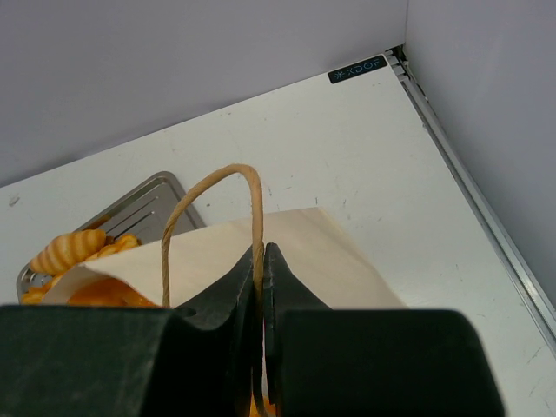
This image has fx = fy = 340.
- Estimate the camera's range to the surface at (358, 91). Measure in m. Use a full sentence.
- The estimated depth of the surface at (358, 91) from the camera is 0.629 metres.
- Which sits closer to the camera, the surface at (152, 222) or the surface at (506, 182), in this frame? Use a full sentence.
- Looking at the surface at (152, 222) and the surface at (506, 182), the camera sits closer to the surface at (506, 182).
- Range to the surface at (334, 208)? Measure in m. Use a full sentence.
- The surface at (334, 208) appears at a camera distance of 0.538 metres.
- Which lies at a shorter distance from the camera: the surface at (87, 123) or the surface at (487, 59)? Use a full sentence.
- Looking at the surface at (87, 123) and the surface at (487, 59), the camera sits closer to the surface at (487, 59).
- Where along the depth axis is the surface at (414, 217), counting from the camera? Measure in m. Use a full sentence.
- The estimated depth of the surface at (414, 217) from the camera is 0.500 metres.
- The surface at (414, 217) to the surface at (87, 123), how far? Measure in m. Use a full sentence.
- Measured point to point, the surface at (414, 217) and the surface at (87, 123) are 0.628 metres apart.
